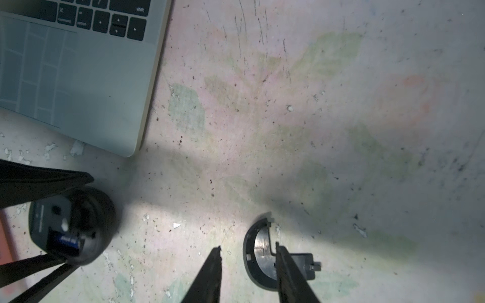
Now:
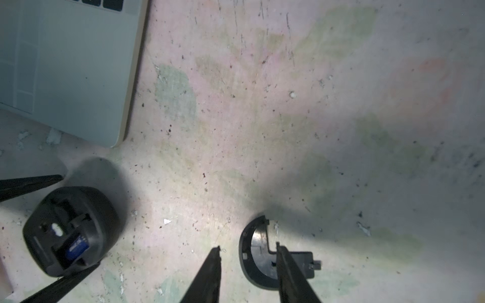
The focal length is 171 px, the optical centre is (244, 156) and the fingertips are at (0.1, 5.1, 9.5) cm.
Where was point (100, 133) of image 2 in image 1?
[119, 144]
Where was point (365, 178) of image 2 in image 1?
[359, 182]
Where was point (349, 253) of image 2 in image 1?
[347, 254]
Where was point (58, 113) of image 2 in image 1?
[82, 127]
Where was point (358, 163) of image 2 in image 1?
[351, 169]
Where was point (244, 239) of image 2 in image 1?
[248, 240]
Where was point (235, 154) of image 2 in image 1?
[239, 162]
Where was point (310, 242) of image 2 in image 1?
[310, 244]
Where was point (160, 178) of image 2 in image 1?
[170, 184]
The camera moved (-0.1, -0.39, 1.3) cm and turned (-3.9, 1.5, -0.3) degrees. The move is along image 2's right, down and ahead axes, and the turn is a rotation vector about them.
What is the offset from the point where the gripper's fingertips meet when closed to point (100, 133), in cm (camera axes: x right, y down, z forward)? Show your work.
Match in image 1: (119, 144)
Lens distortion: small
Corrected for the turn = (119, 144) rotated by (3.9, -1.5, 0.3) degrees = (111, 131)
Disparity in x = 111 − 100 = 11 px
Pixels from centre = 111 − 244 = -133 px
Depth = (focal length × move right − pixels from centre × move ahead) / disparity = (171 × (-0.1) − (-133) × 1.3) / 11 = (-17.1 − (-172.9)) / 11 = 155.8 / 11 = 14.2 cm
Right of the camera = (x − centre x) × depth / focal length = (100 − 244) × 14.2 / 171 = -12.0 cm
Down from the camera = (y − centre y) × depth / focal length = (133 − 156) × 14.2 / 171 = -1.9 cm
Offset = (right, down, depth) − fingertips = (-12.0, -1.9, 14.2) − (0.1, 5.1, 9.5) = (-12.1, -7.0, 4.7) cm
Between the fingers? no
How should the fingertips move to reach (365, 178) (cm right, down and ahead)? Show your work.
Match in image 1: (359, 182)
Lens distortion: small
Corrected for the turn = (359, 182) rotated by (3.9, -1.5, 0.3) degrees = (352, 170)
Disparity in x = 352 − 365 = -13 px
Pixels from centre = 352 − 244 = 108 px
Depth = (focal length × move right − pixels from centre × move ahead) / disparity = (171 × (-0.1) − 108 × 1.3) / (-13) = (-17.1 − 140.4) / (-13) = -157.5 / (-13) = 12.1 cm
Right of the camera ≈ 8.6 cm
Down from the camera ≈ 1.4 cm
Offset = (right, down, depth) − fingertips = (8.6, 1.4, 12.1) − (0.1, 5.1, 9.5) = (8.5, -3.7, 2.6) cm
Between the fingers? no
